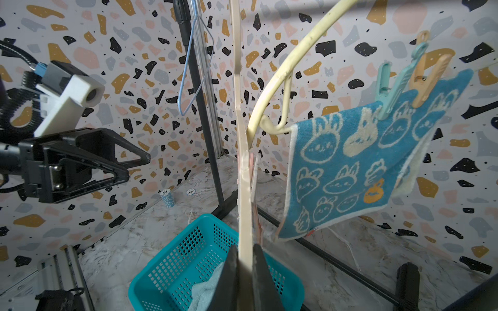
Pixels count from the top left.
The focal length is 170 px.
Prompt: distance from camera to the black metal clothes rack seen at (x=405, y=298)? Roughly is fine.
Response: Depth: 41 cm.

